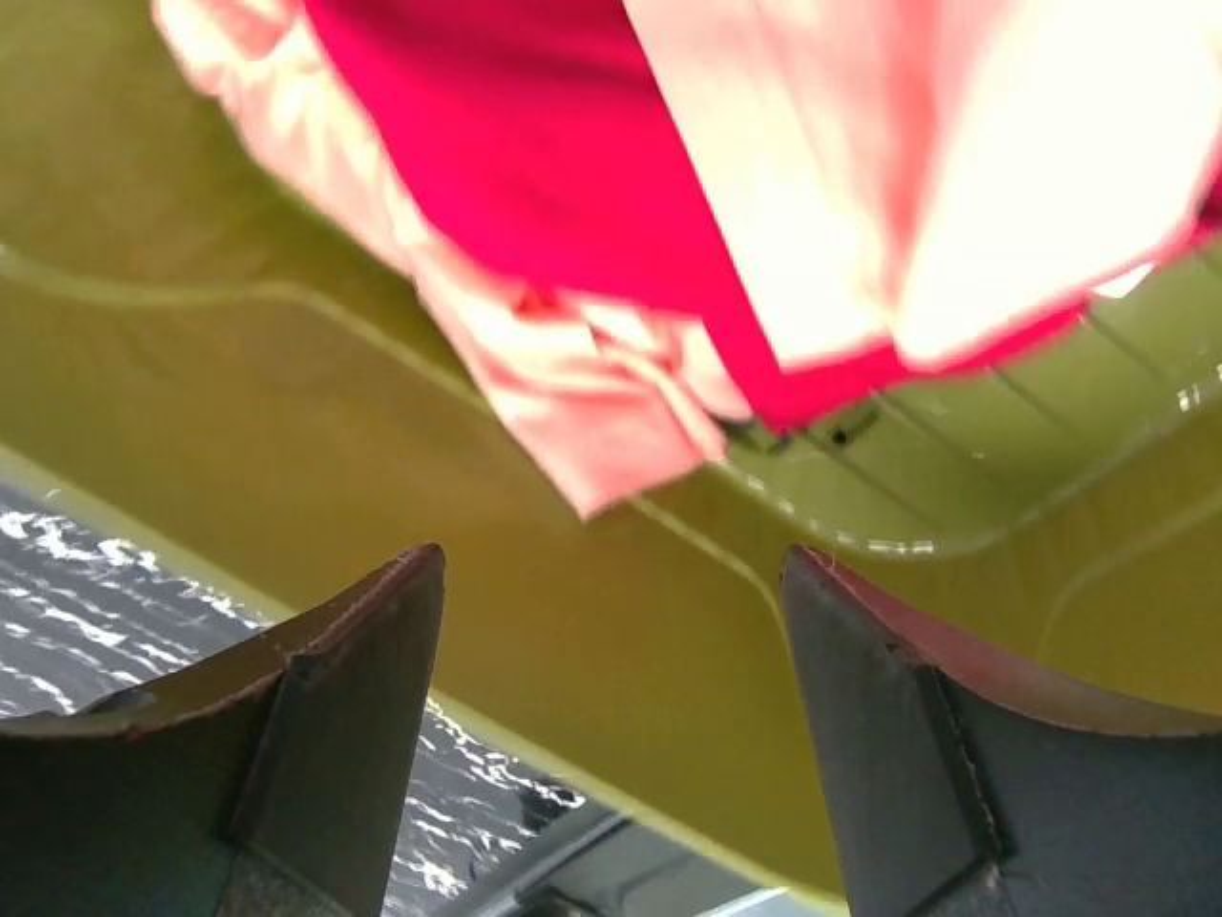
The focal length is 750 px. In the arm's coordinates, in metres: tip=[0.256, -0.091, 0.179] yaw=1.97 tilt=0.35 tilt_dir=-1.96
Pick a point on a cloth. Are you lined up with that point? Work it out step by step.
Cloth: at (608, 390)
Where the gripper would land: (699, 328)
Error right in the image ≈ -0.032 m
Error up in the image ≈ -0.030 m
Image right, in the arm's axes = (cos(yaw), sin(yaw)) = (cos(1.97), sin(1.97)) = (-0.389, 0.921)
Image up, in the arm's axes = (-sin(yaw), cos(yaw)) = (-0.921, -0.389)
Move = error right × image right + error up × image up = -0.032 × (-0.389, 0.921) + (-0.030) × (-0.921, -0.389) = (0.040, -0.018) m
New position = tip + move = (0.256, -0.091) + (0.040, -0.018) = (0.296, -0.109) m
Distance to move = √(0.040² + (-0.018)²) = 0.044 m
Lined up (within 0.02 m)? 0.044 ≥ 0.02, so no
